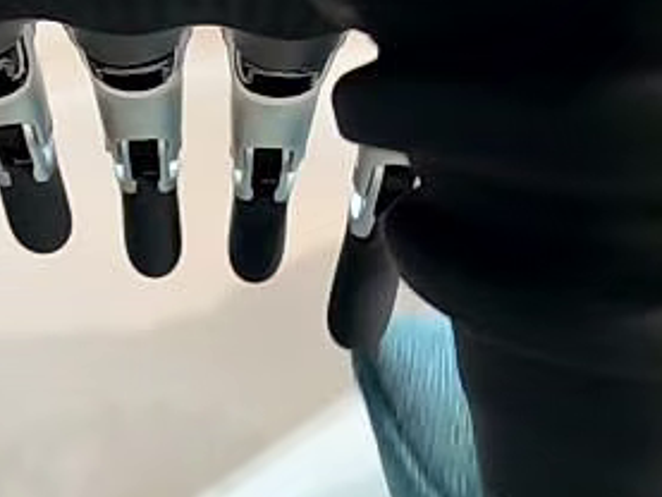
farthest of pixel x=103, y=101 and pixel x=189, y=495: Pixel x=189, y=495.
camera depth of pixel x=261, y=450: 0.29 metres.
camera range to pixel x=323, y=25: 0.10 metres.
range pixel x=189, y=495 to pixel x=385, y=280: 0.15 metres.
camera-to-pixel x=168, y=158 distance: 0.18 metres.
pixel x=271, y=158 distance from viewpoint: 0.17 metres.
